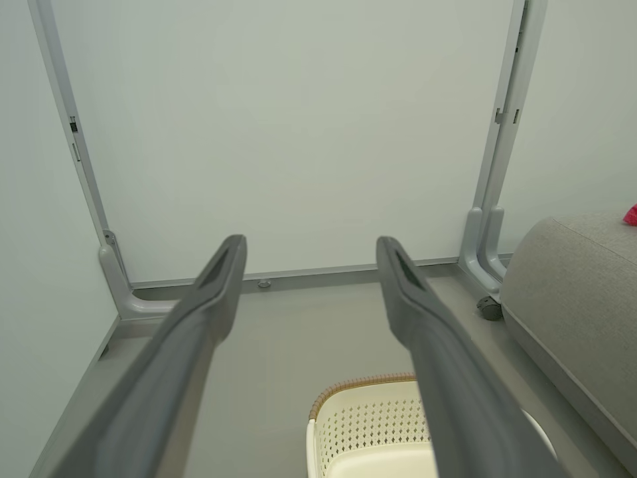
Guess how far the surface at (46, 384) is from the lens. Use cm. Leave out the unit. 46.1
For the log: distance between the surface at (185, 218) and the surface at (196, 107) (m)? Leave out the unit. 0.255
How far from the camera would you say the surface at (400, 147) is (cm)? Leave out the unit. 77.7
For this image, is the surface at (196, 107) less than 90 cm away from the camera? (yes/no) yes
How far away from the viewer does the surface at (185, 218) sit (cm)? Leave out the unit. 75.5
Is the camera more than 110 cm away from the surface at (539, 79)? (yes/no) no
